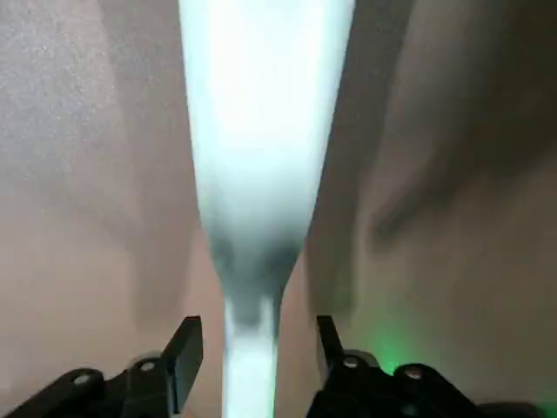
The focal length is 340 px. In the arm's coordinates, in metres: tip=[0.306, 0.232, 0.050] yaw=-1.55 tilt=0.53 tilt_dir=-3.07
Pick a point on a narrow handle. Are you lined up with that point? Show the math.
Narrow handle: at (250, 347)
Going straight down, the gripper lands at: (261, 328)
Error right in the image ≈ -0.004 m
Error up in the image ≈ 0.010 m (as if seen from straight overhead; perspective puts the point's pixel below the landing spot)
Image right, in the arm's axes = (cos(yaw), sin(yaw)) = (cos(-1.55), sin(-1.55)) = (0.021, -1.000)
Image up, in the arm's axes = (-sin(yaw), cos(yaw)) = (1.000, 0.021)
Move = error right × image right + error up × image up = -0.004 × (0.021, -1.000) + 0.010 × (1.000, 0.021) = (0.010, 0.004) m
New position = tip + move = (0.306, 0.232) + (0.010, 0.004) = (0.316, 0.236) m
Length of the move = √(0.010² + 0.004²) = 0.011 m
Lined up (within 0.02 m)? 0.011 < 0.02, so yes
